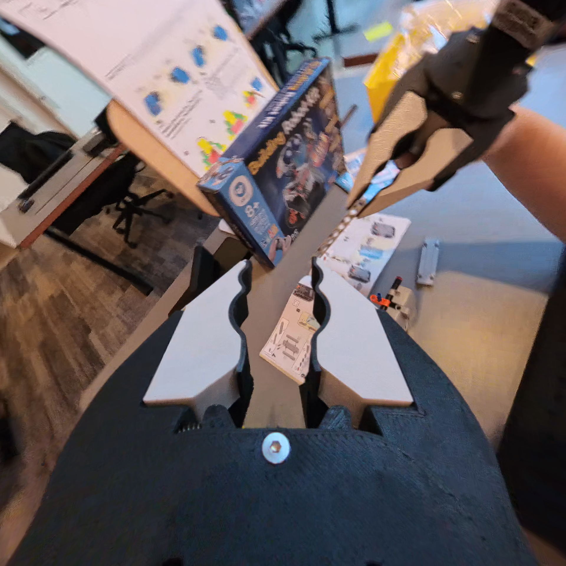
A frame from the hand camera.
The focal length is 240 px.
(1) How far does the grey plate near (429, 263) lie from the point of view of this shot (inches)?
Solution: 15.9 inches
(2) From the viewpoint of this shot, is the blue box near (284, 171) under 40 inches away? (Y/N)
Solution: Y
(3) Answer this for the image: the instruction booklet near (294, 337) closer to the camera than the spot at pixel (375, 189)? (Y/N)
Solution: Y
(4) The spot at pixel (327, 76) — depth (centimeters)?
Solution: 41.9 centimeters
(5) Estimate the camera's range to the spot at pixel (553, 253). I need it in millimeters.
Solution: 347 millimeters
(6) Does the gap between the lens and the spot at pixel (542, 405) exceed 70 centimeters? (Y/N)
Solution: N
